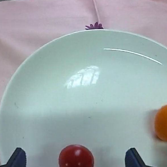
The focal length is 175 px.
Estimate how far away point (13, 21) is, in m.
0.267
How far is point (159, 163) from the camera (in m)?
0.165
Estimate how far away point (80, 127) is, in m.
0.185
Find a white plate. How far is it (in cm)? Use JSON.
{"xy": [103, 66], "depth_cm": 22.1}
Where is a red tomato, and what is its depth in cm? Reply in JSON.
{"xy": [75, 162], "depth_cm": 13.8}
